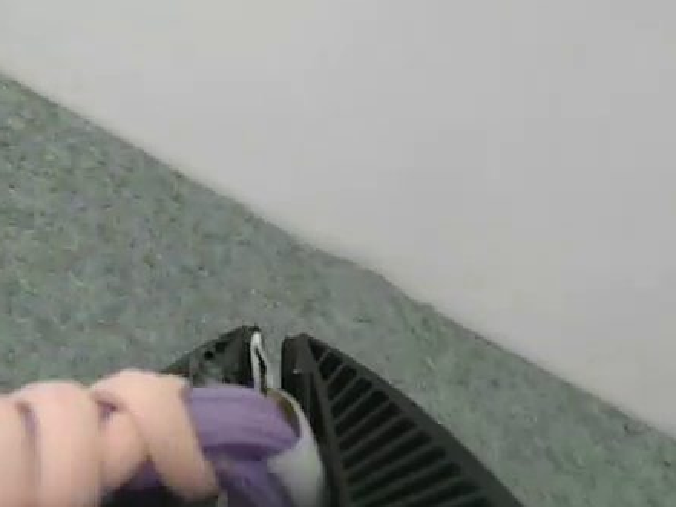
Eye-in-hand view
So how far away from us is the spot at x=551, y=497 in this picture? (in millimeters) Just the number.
387
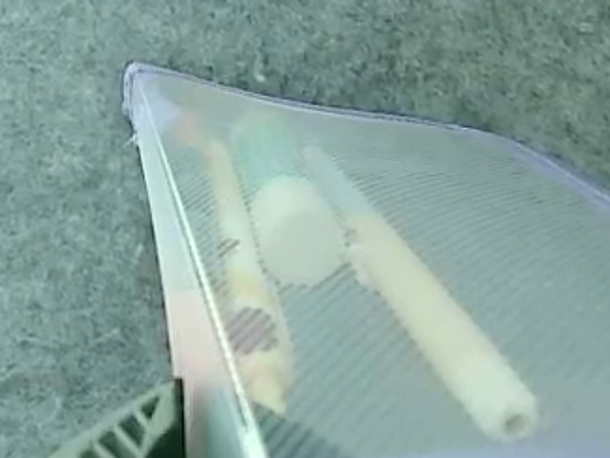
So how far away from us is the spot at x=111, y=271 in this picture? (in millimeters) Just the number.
254
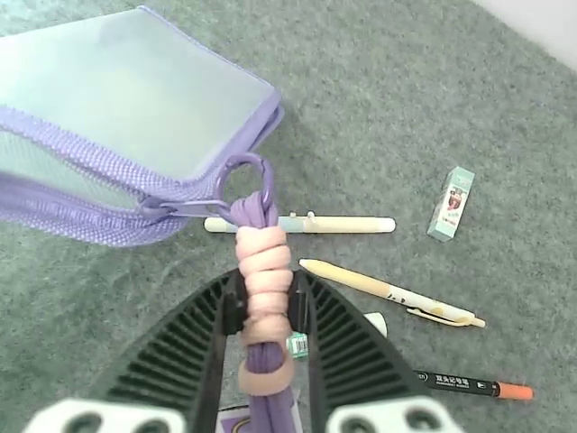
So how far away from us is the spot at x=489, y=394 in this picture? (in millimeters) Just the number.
283
